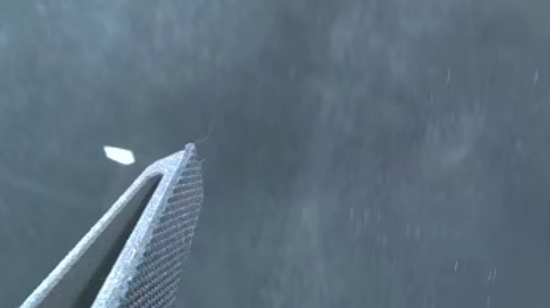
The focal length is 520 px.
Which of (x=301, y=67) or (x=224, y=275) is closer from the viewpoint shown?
(x=224, y=275)

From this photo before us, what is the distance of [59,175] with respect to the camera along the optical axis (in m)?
0.408

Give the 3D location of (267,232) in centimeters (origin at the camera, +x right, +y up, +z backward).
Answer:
(-0.4, -5.6, -36.8)

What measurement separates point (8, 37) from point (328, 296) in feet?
1.080

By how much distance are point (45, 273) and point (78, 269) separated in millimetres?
317

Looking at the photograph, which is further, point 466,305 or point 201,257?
point 201,257

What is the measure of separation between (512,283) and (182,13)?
326 mm

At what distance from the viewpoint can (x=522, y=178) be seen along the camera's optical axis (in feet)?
1.144

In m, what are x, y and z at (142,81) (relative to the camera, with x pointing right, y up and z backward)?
(-0.100, 0.055, -0.423)

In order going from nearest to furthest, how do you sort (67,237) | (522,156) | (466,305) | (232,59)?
(466,305) → (522,156) → (67,237) → (232,59)

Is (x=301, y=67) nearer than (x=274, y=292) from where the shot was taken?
No

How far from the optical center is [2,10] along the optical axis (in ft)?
1.521

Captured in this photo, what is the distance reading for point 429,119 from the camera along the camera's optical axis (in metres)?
0.375

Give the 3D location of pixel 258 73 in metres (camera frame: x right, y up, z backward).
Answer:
(-0.011, 0.061, -0.409)

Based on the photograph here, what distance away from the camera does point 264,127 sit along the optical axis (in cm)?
39.4

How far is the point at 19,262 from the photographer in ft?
1.279

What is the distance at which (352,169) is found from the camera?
37.2 cm

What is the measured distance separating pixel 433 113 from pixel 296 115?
10.2cm

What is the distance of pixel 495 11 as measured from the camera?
0.394 m

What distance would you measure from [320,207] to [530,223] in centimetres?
14.8

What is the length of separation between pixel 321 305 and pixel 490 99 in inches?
7.71

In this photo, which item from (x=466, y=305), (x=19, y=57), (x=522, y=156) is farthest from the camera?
(x=19, y=57)

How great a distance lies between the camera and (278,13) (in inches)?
16.67
